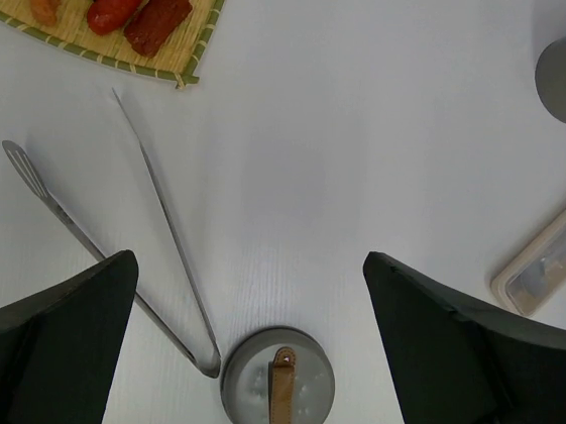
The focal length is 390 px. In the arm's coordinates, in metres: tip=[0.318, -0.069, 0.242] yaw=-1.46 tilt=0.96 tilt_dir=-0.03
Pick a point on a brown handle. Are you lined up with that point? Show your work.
Brown handle: pixel (283, 382)
Spot straight below the gripper: (210, 251)
Offset right in the picture ≈ 0.065 m
Offset up in the picture ≈ -0.116 m
Picture right, in the arm's axes = (cos(yaw), sin(yaw)) = (cos(-1.46), sin(-1.46)) = (0.111, -0.994)
Picture up, in the arm's axes = (-sin(yaw), cos(yaw)) = (0.994, 0.111)
Move = offset right * picture right + offset up * picture up = 0.065 * (0.111, -0.994) + (-0.116) * (0.994, 0.111) = (-0.108, -0.077) m
New position = tip + move = (0.318, -0.069) + (-0.108, -0.077) = (0.210, -0.146) m
Distance to move = sqrt((-0.108)^2 + (-0.077)^2) = 0.133 m
Lined up (within 0.02 m)? 0.133 >= 0.02, so no
